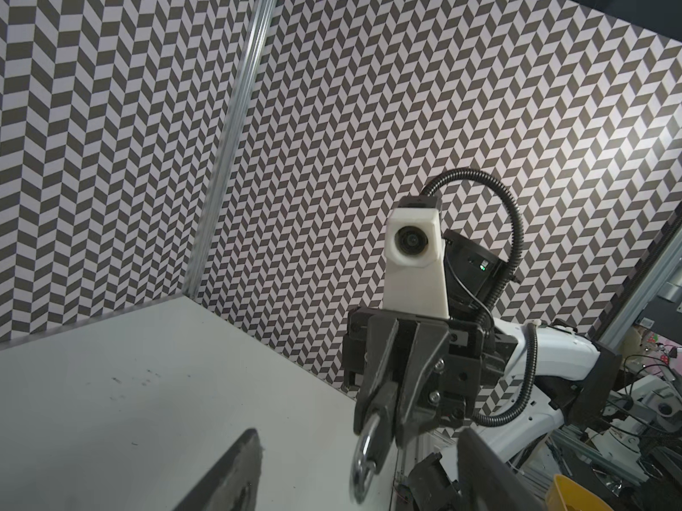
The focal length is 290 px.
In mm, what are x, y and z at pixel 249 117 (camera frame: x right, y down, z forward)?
(-236, -333, 800)

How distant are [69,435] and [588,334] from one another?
0.98 metres

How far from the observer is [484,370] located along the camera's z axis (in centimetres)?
20.3

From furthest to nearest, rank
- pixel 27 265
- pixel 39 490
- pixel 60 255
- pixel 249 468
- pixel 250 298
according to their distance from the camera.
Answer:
pixel 250 298 > pixel 60 255 > pixel 27 265 > pixel 39 490 > pixel 249 468

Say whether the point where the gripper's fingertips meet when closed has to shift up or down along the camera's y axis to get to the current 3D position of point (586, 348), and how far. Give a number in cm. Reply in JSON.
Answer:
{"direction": "down", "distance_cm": 5.6}

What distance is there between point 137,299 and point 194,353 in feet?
0.76

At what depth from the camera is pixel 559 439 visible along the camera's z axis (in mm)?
959

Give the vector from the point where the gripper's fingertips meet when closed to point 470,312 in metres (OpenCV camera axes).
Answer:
(0.109, -0.012, 0.152)

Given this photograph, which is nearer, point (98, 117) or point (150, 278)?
point (98, 117)

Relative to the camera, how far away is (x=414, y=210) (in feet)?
0.61

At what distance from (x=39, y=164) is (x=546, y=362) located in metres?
0.79

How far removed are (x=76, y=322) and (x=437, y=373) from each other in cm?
77.1

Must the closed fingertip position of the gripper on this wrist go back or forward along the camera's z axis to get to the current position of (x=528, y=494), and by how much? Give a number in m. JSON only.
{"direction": "back", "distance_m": 0.031}

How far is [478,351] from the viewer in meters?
0.19

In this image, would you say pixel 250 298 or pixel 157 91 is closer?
pixel 157 91

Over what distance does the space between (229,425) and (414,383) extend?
50.6 cm

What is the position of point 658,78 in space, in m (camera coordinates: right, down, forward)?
(0.605, -0.319, 0.546)

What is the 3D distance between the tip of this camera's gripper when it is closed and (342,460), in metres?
0.56

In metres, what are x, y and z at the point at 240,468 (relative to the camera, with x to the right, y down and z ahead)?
(-0.027, 0.055, 0.075)

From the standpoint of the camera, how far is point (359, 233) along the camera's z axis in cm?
74.7

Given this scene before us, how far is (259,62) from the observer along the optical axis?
0.77 metres

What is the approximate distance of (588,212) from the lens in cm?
59.6

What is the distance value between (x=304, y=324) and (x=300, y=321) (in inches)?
0.56

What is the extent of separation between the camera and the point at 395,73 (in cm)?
68.2

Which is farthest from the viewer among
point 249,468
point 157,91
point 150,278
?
point 150,278

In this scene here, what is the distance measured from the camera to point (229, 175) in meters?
0.84

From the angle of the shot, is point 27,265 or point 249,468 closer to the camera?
point 249,468
